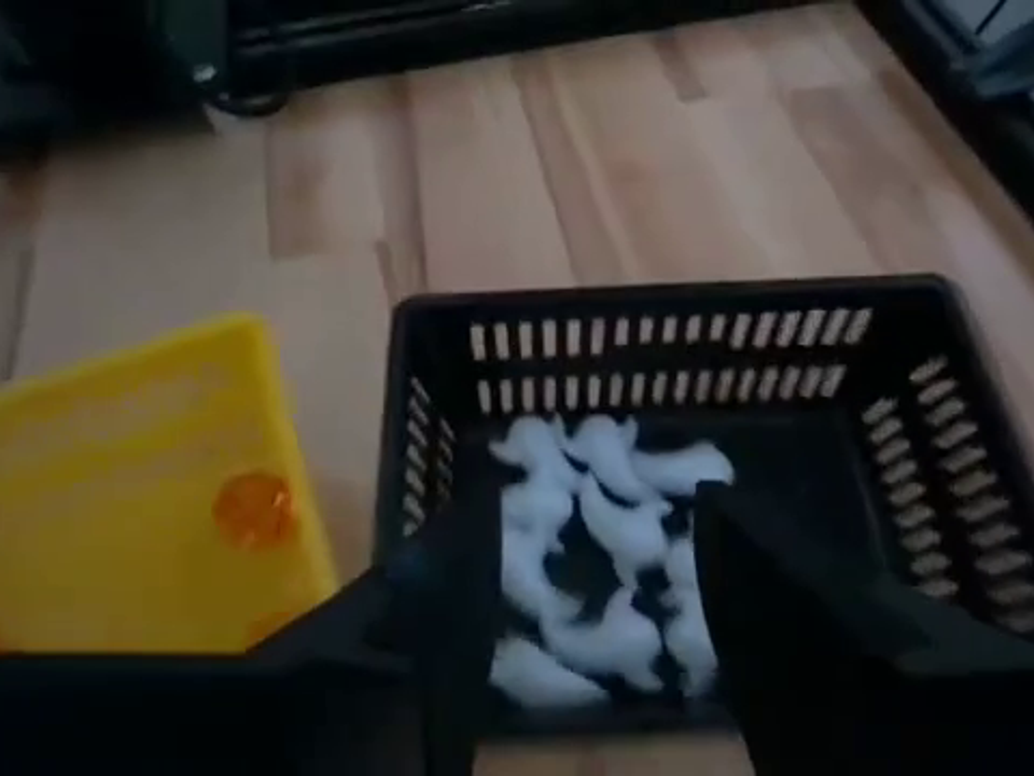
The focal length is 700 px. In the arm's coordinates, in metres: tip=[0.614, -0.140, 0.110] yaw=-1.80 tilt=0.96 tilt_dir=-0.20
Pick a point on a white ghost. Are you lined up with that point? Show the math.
White ghost: at (610, 647)
Spot straight below the gripper: (575, 655)
Error right in the image ≈ 0.010 m
Error up in the image ≈ 0.002 m
Image right, in the arm's axes = (cos(yaw), sin(yaw)) = (cos(-1.80), sin(-1.80)) = (-0.227, -0.974)
Image up, in the arm's axes = (-sin(yaw), cos(yaw)) = (0.974, -0.227)
Move = error right * image right + error up * image up = 0.010 * (-0.227, -0.974) + 0.002 * (0.974, -0.227) = (0.000, -0.010) m
New position = tip + move = (0.614, -0.140) + (0.000, -0.010) = (0.614, -0.150) m
Distance to move = sqrt(0.000^2 + (-0.010)^2) = 0.010 m
Lined up (within 0.02 m)? 0.010 < 0.02, so yes
